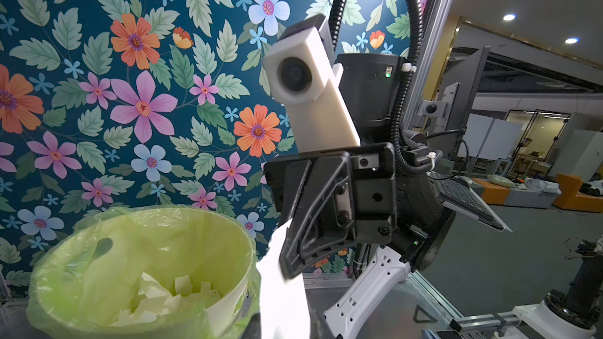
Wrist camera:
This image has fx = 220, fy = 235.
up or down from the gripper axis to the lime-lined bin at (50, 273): down
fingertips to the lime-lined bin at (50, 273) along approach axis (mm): 133
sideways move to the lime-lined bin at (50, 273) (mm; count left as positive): +280
